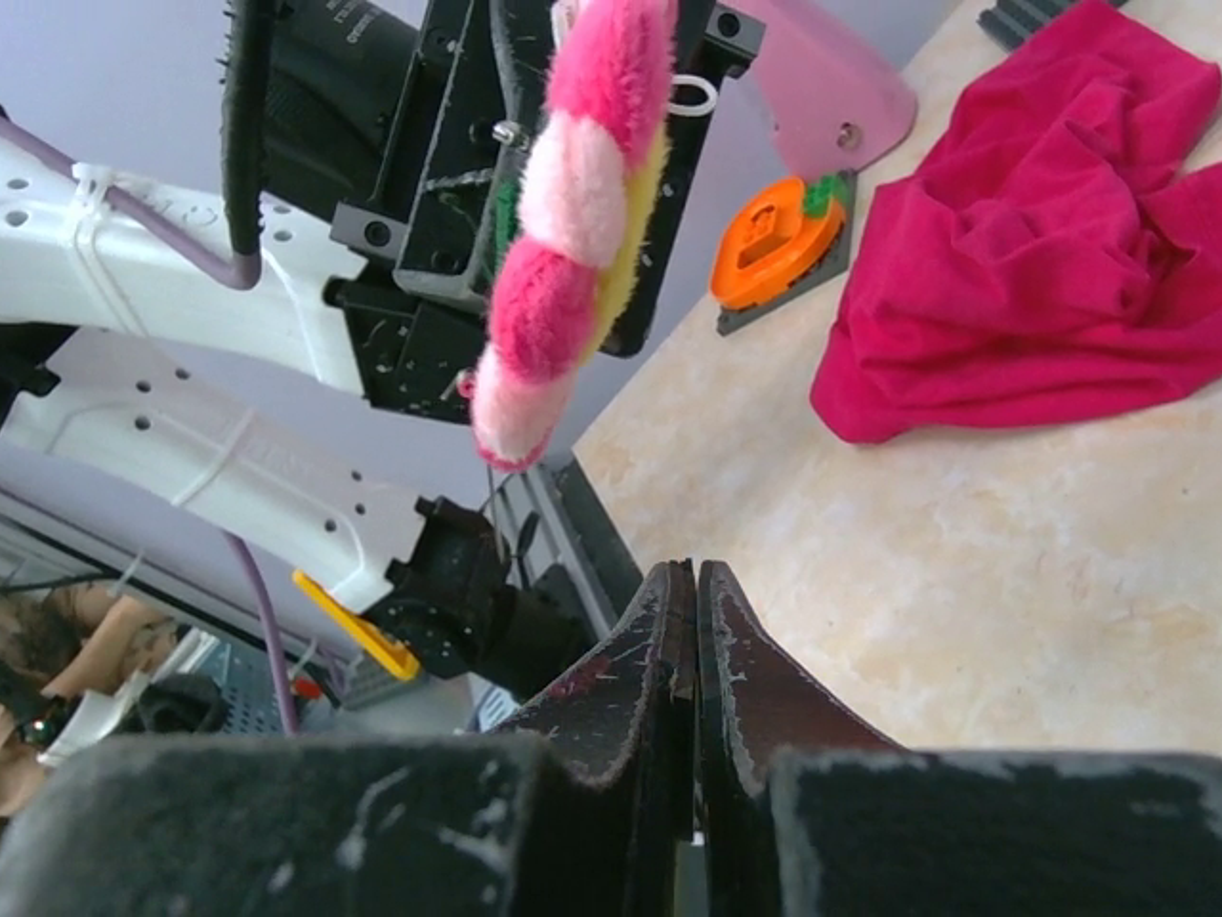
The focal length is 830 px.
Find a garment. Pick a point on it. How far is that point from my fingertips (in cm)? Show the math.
Where the fingertips would meet: pixel (694, 578), depth ≈ 14.9 cm
Garment: pixel (1068, 285), depth ≈ 36.9 cm
Ahead = object depth − fingertip depth = 36.9 − 14.9 = 22.0 cm
Right of the fingertips ≈ 16.2 cm
Down from the fingertips ≈ -10.1 cm
Straight-line distance = √(ahead² + right² + down²) = √(22.0² + 16.2² + (-10.1)²) = 29.1 cm
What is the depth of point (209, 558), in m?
0.75
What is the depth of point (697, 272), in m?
0.82
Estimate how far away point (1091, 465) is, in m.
0.38
